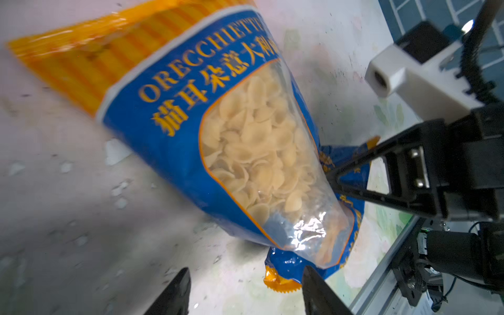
the bag at (176, 71) in-plane fingertip correction (centimetres): left 4.1, up 9.1
the bag at (176, 71) depth from viewpoint (centimetres): 10.8
